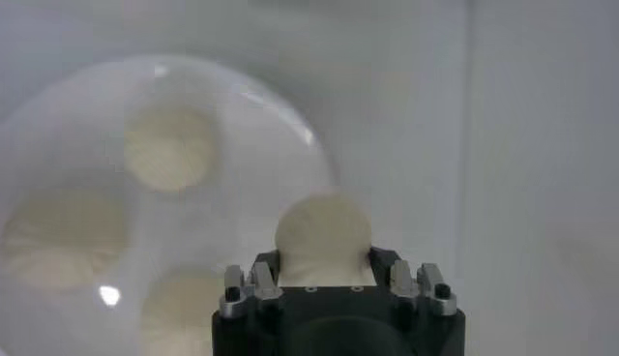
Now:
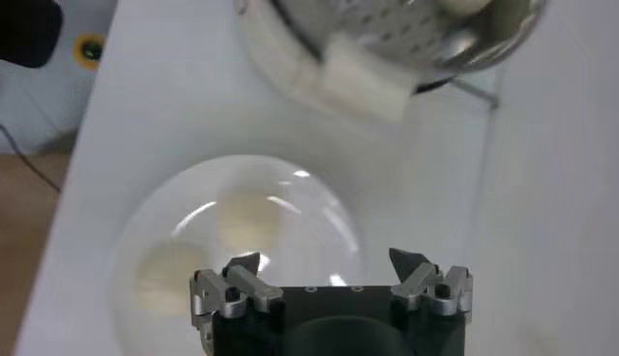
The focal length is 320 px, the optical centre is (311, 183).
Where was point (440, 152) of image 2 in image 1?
[412, 51]
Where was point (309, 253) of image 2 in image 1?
[264, 188]
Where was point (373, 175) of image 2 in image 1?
[333, 83]
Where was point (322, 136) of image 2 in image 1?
[258, 37]
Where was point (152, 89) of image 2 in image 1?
out of view
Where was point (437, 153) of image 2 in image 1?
[409, 53]
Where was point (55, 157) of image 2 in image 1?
out of view
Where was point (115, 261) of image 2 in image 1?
out of view
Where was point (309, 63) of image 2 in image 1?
out of view
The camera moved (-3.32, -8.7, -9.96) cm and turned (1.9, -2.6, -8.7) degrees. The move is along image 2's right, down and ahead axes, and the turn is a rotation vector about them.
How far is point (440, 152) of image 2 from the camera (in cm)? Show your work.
Match in image 1: (412, 51)
Lens distortion: small
Corrected for the turn = (412, 51) rotated by (-1.9, 2.6, 8.7) degrees = (445, 79)
Disparity in y = 79 − 152 = -73 px
Pixels from centre = 79 − 183 = -104 px
Depth = (focal length × move down − pixels from centre × move ahead) / disparity = (320 × (-8.7) − (-104) × (-9.96)) / (-73) = (-2784 − 1035.84) / (-73) = -3819.84 / (-73) = 52.3 cm
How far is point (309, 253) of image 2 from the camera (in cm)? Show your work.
Match in image 1: (264, 188)
Lens distortion: small
Corrected for the turn = (264, 188) rotated by (-1.9, 2.6, 8.7) degrees = (278, 192)
Disparity in y = 192 − 253 = -61 px
Pixels from centre = 192 − 183 = 9 px
Depth = (focal length × move down − pixels from centre × move ahead) / disparity = (320 × (-8.7) − 9 × (-9.96)) / (-61) = (-2784 − (-89.64)) / (-61) = -2694.36 / (-61) = 44.2 cm
